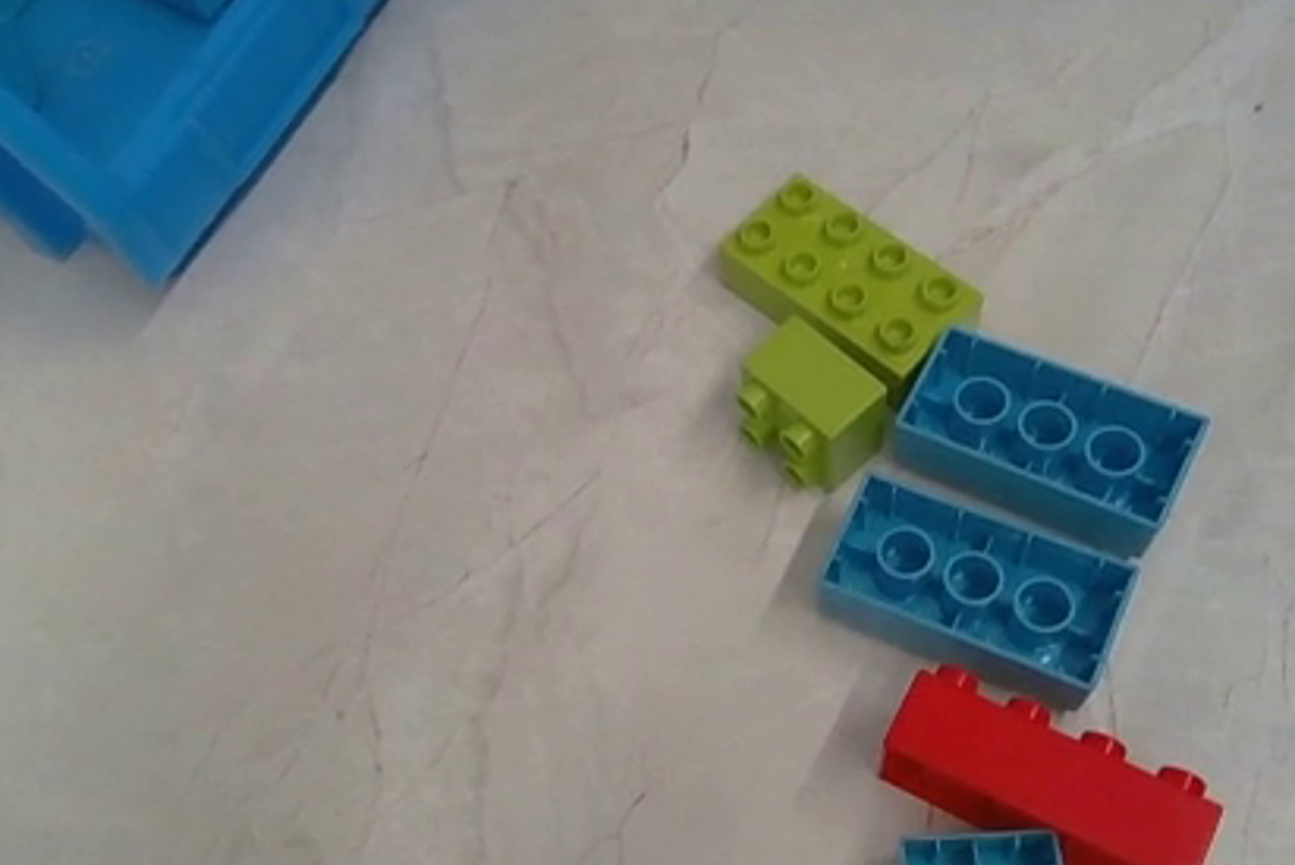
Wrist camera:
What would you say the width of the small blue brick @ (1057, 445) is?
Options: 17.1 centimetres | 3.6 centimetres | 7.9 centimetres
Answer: 3.6 centimetres
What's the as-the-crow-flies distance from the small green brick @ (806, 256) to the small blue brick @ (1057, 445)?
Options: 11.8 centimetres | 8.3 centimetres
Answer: 8.3 centimetres
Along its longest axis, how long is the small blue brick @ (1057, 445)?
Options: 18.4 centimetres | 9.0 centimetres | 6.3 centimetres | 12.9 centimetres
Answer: 6.3 centimetres
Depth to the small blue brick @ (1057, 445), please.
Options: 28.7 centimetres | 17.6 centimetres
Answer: 28.7 centimetres
